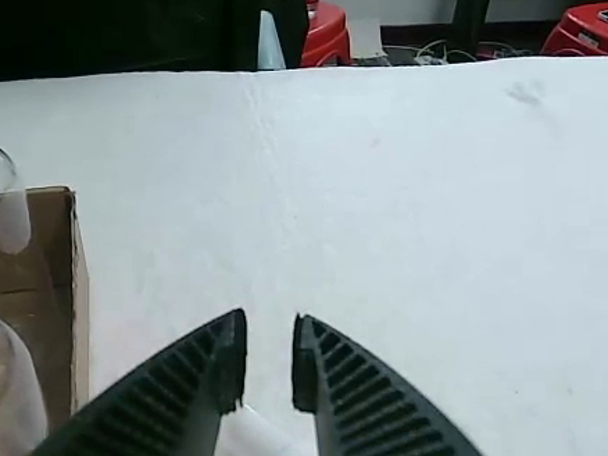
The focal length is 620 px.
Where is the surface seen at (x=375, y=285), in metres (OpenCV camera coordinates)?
(0.035, 0.029, 0.310)

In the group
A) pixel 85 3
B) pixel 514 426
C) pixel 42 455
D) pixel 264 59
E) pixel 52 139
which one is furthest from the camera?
pixel 264 59

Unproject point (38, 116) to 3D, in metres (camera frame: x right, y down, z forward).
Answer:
(-0.175, -0.074, 0.411)

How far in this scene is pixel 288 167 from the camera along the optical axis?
383 millimetres

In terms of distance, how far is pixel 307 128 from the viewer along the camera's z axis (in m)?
0.418

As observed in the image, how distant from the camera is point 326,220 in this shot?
34.6 cm

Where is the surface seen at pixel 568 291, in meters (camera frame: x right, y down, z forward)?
(0.131, 0.031, 0.315)

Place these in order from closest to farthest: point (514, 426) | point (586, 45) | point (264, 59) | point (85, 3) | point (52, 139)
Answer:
point (514, 426)
point (52, 139)
point (85, 3)
point (264, 59)
point (586, 45)

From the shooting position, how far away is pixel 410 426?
0.324 feet

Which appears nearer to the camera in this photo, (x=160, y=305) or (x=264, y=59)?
(x=160, y=305)

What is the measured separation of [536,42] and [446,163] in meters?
2.190

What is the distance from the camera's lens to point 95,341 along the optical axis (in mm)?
273

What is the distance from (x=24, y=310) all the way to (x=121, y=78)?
23.4 cm

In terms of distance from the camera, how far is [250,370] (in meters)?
0.266

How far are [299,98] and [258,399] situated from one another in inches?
9.99

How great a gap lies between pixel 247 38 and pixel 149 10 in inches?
4.14

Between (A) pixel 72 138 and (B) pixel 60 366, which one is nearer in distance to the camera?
(B) pixel 60 366

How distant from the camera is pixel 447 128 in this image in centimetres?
42.8

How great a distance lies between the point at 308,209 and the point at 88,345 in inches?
5.60

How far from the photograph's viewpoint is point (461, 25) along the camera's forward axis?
2125 mm

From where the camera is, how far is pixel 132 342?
0.273 meters

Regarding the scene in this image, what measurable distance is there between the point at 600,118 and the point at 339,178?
0.206 meters

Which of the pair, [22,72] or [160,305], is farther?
[22,72]
